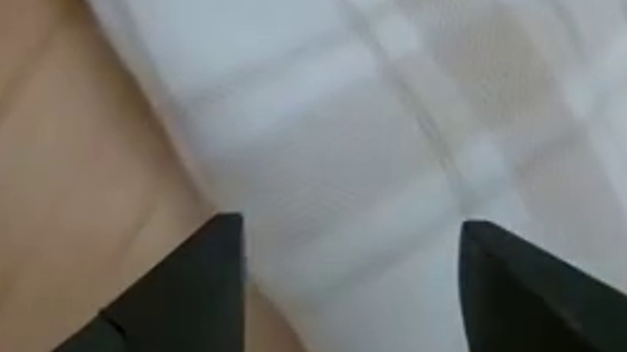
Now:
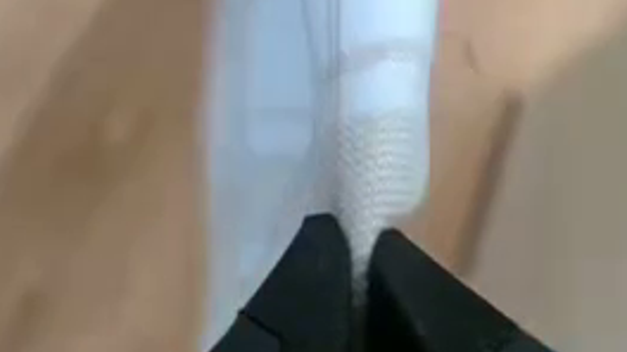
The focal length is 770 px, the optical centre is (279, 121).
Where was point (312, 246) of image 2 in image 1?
on the gripper
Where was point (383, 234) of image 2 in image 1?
on the gripper
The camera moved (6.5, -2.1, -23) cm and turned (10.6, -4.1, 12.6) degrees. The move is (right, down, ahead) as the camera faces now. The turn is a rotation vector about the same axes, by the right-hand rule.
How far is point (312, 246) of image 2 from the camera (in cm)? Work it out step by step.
Match in image 1: it moves with the camera, so can't triangulate
Depth by eye ≈ 9.5 cm
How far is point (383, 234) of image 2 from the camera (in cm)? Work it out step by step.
Match in image 1: it moves with the camera, so can't triangulate
Depth by eye ≈ 10.0 cm
